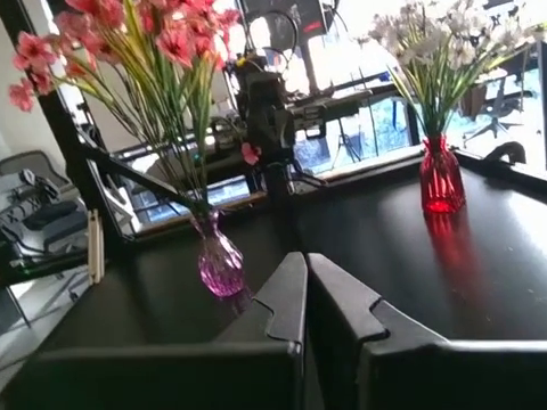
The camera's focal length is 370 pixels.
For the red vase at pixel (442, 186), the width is 56 millimeters.
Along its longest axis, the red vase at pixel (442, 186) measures 112 millimeters.
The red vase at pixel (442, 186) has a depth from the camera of 549 millimeters.
